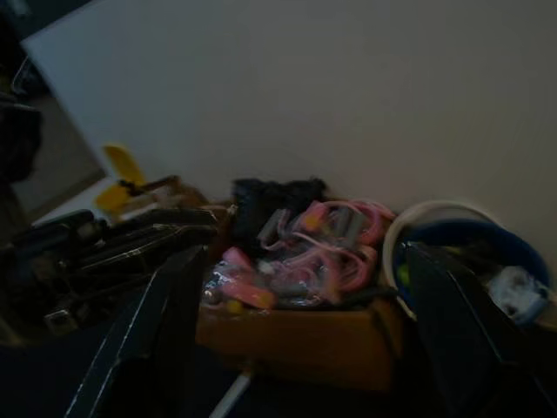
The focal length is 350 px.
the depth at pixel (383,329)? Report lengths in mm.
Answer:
~710 millimetres
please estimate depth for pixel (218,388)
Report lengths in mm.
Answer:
~931 millimetres
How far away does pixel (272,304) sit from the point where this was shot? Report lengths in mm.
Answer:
~743 millimetres
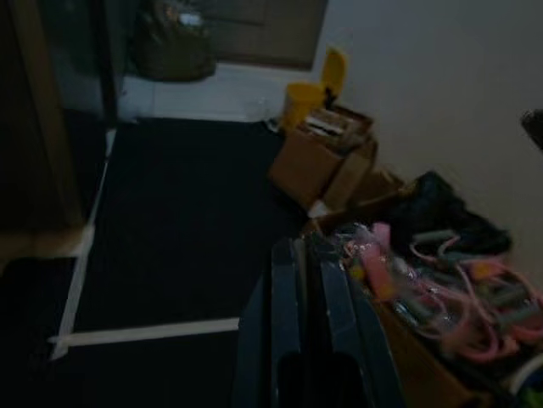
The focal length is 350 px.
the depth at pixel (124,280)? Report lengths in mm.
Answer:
~942 millimetres
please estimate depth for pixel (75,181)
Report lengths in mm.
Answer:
~957 millimetres
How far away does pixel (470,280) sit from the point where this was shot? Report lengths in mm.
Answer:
~736 millimetres
